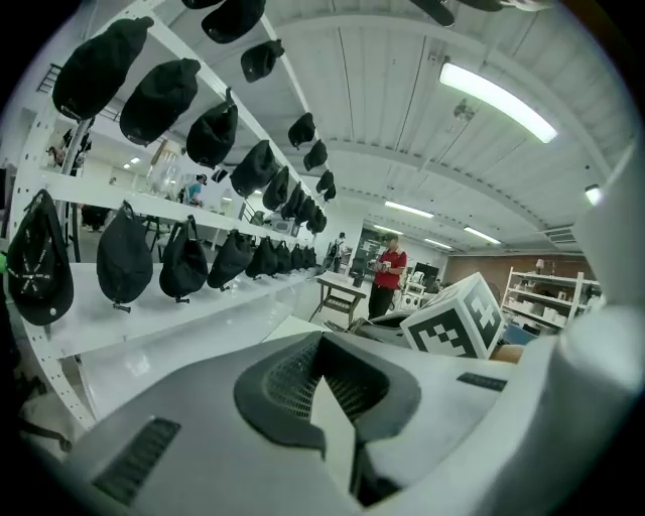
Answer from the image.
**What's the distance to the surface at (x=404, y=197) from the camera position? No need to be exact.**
3.6 m

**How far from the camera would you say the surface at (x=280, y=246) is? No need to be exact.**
1.0 m

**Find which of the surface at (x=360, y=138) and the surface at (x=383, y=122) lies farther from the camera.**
the surface at (x=360, y=138)

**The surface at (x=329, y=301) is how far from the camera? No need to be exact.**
2.1 m

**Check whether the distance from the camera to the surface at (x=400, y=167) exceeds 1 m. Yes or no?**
yes

